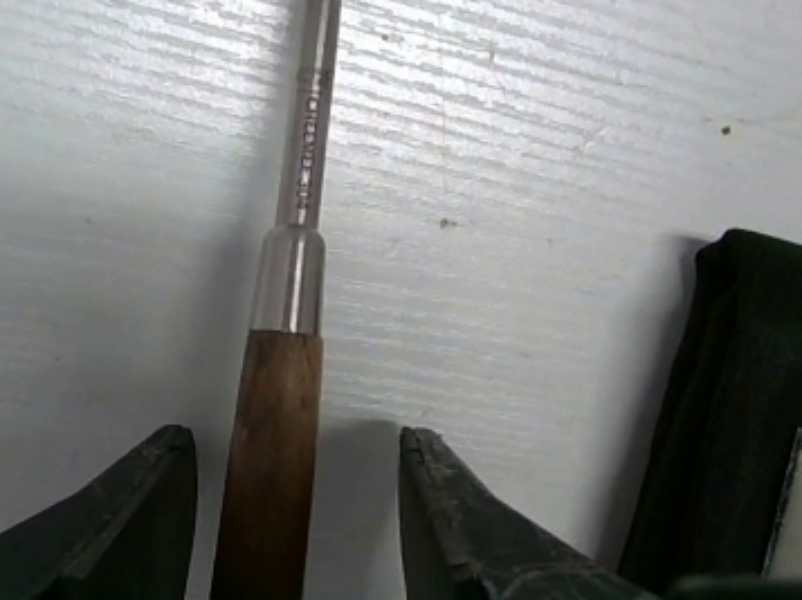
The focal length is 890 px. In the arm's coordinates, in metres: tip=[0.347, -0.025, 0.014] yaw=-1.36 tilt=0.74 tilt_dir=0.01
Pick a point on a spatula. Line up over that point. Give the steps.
Spatula: at (266, 542)
Going straight down, the gripper lands at: (295, 447)
Offset right in the picture ≈ -0.008 m
Offset up in the picture ≈ -0.003 m
Picture right, in the arm's axes = (cos(yaw), sin(yaw)) = (cos(-1.36), sin(-1.36)) = (0.209, -0.978)
Picture up, in the arm's axes = (-sin(yaw), cos(yaw)) = (0.978, 0.209)
Move = offset right * picture right + offset up * picture up = -0.008 * (0.209, -0.978) + (-0.003) * (0.978, 0.209) = (-0.005, 0.007) m
Target = tip + move = (0.347, -0.025) + (-0.005, 0.007) = (0.342, -0.018) m
Length of the move = sqrt((-0.005)^2 + 0.007^2) = 0.009 m
Lined up before the move (within 0.02 m)? 0.009 < 0.02, so yes
